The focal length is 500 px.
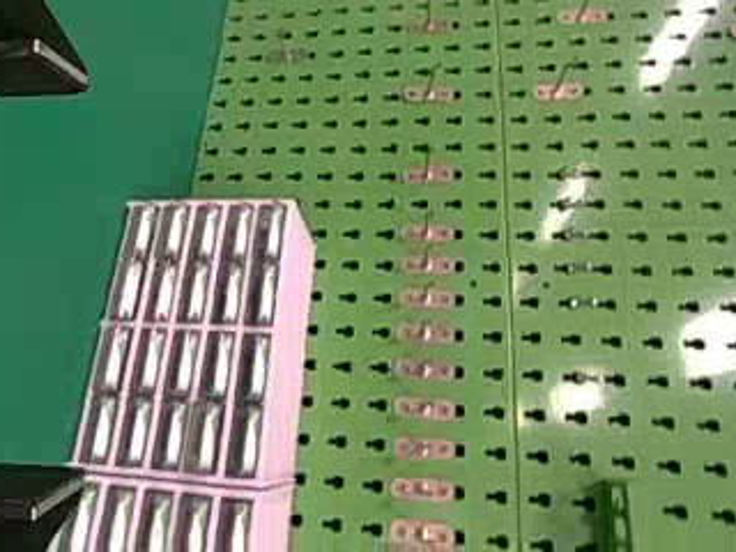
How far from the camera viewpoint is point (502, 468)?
623 millimetres

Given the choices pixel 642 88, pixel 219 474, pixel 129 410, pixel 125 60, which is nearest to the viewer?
pixel 219 474

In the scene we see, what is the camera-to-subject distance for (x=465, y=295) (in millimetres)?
703

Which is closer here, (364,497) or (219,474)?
(219,474)

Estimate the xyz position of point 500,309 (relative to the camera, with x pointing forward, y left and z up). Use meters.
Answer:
(0.691, -0.178, -0.045)

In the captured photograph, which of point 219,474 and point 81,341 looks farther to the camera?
point 81,341

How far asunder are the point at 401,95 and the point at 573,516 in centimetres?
65.4

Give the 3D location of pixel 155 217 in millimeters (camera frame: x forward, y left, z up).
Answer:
(606, 268, 74)

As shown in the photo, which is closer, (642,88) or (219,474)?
(219,474)

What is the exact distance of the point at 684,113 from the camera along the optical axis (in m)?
0.78

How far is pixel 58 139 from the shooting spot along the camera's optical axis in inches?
19.44

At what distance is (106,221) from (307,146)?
35.0cm

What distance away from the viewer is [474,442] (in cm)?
63.5

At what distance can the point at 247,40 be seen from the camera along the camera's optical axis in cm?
90.2

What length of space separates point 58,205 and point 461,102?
607mm

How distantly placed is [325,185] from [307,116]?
14.0 cm

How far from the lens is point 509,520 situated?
60.2 cm

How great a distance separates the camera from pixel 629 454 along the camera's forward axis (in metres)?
0.62

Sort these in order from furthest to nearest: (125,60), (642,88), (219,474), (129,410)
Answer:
1. (642,88)
2. (125,60)
3. (129,410)
4. (219,474)

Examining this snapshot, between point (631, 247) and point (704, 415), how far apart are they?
0.750ft

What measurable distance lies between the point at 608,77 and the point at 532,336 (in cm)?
44.1

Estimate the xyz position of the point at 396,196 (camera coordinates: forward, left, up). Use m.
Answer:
(0.765, -0.042, 0.121)

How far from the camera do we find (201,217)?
23.85 inches
